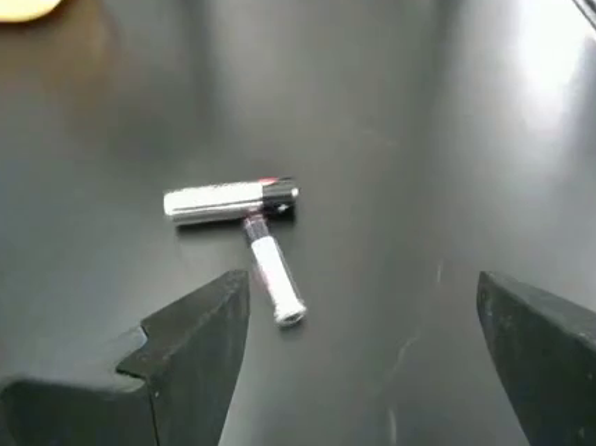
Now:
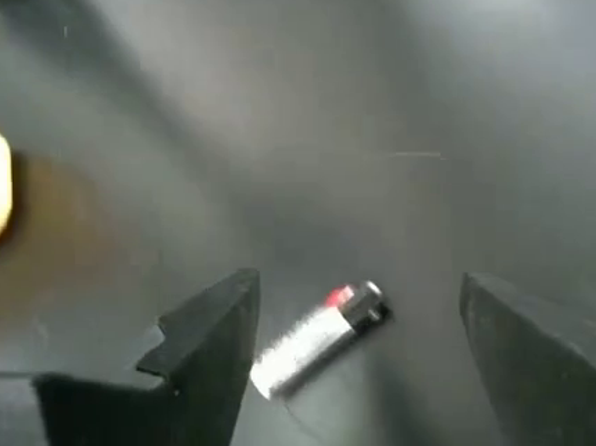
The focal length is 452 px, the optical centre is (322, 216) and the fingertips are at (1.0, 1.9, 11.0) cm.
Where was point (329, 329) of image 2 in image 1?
[245, 198]
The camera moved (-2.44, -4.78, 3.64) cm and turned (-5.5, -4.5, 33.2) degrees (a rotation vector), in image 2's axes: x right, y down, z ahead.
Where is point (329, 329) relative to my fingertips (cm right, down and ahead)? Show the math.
Same point in image 1: (245, 198)
Lens distortion: small
With the camera's turn undone = (245, 198) rotated by (5.5, 4.5, -33.2) degrees = (270, 192)
Parallax in y = 192 - 329 = -137 px
Pixels from centre = 192 - 216 = -24 px
Depth = (focal length × move down - pixels from centre × move ahead) / parallax = (452 × (-4.78) - (-24) × 3.64) / (-137) = (-2160.56 - (-87.36)) / (-137) = -2073.2 / (-137) = 15.1 cm
Right of the camera = (x - centre x) × depth / focal length = (329 - 322) × 15.1 / 452 = 0.2 cm
Down from the camera = (y - centre y) × depth / focal length = (329 - 216) × 15.1 / 452 = 3.8 cm
Offset = (right, down, depth) - fingertips = (0.2, 3.8, 15.1) - (1.0, 1.9, 11.0) = (-0.8, 1.9, 4.1) cm
Would closing now pinch that exact spot? no
